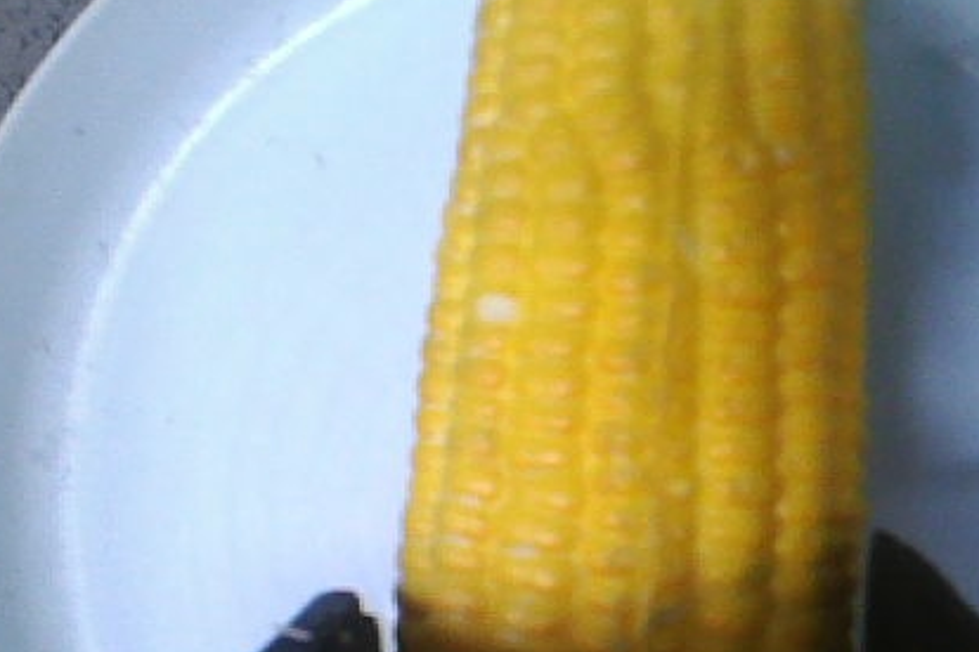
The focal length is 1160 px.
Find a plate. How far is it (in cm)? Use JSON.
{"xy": [154, 402], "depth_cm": 17.6}
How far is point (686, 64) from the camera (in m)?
0.112
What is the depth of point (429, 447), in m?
0.110
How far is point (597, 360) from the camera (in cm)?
10.3
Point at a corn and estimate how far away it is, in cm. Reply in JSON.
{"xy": [634, 520], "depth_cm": 9.9}
